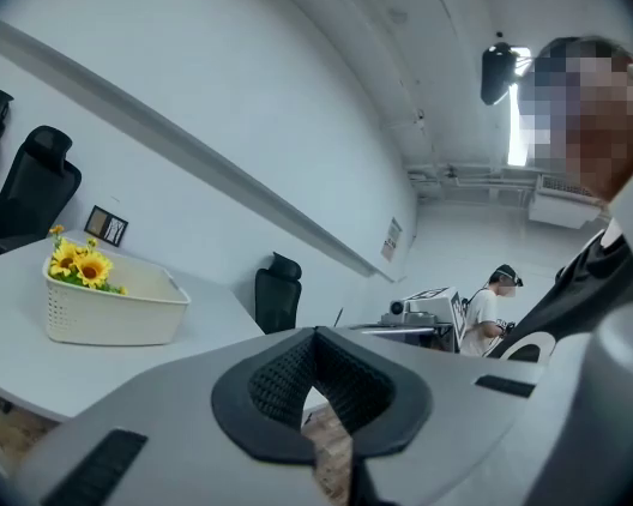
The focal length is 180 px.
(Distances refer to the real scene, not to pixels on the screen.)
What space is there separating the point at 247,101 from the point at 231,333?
1244 millimetres

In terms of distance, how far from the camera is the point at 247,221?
118.4cm

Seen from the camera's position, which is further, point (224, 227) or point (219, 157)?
point (224, 227)

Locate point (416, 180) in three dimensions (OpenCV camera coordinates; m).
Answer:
(1.536, -1.099, 2.441)

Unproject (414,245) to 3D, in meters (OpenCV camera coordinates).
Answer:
(1.622, -0.119, 2.794)

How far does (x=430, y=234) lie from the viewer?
2.663 m

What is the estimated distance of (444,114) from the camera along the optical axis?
1.414 m

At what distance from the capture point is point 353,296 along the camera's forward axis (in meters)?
2.233

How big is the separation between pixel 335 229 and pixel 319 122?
0.890 metres

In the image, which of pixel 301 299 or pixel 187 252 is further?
pixel 301 299

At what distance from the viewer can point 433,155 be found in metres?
1.890

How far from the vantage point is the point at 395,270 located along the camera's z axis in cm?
262.0

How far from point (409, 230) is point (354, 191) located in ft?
5.272

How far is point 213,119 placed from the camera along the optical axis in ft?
2.483

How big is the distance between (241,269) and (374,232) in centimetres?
147.4

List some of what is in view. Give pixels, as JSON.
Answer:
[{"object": "flowers", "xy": [79, 266]}, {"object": "basket", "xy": [112, 314]}]

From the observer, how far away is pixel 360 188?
5.542 feet

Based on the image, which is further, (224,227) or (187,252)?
(224,227)
